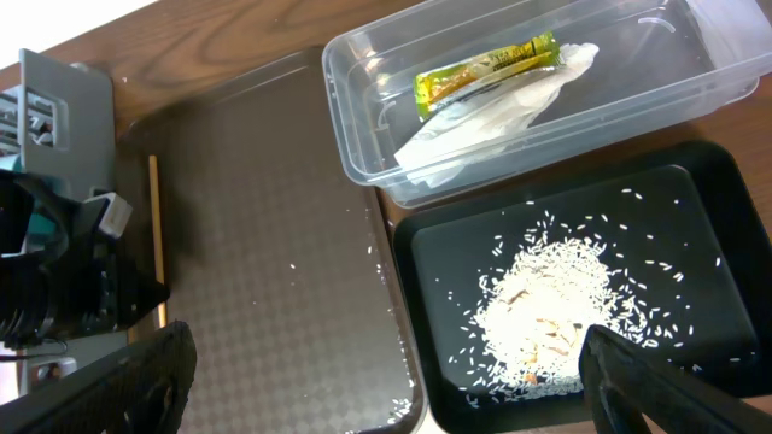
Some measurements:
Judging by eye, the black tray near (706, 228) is 320 mm from the camera.
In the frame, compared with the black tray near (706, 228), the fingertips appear lower.
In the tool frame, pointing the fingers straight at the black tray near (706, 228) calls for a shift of 266 mm right and 72 mm down.
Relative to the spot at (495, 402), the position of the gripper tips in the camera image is higher.
